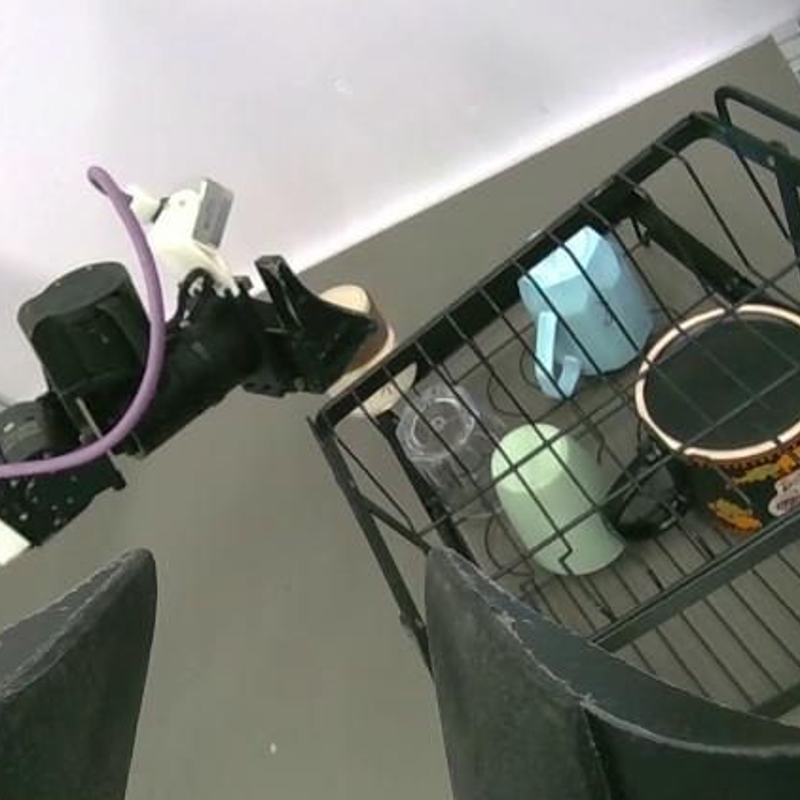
Suppose a camera move to centre the light blue handled mug at (x=613, y=323) is too large. Which side of centre will the light blue handled mug at (x=613, y=323) end up on, right or left?
Left.

What sign is the dark mug at (x=738, y=412)'s horizontal offset from centre if leftward counts as positive, positive or negative?
Negative.

If this photo were printed on thin paper and viewed from the back against a light, which side would the dark mug at (x=738, y=412) be on, left or right?
Left.

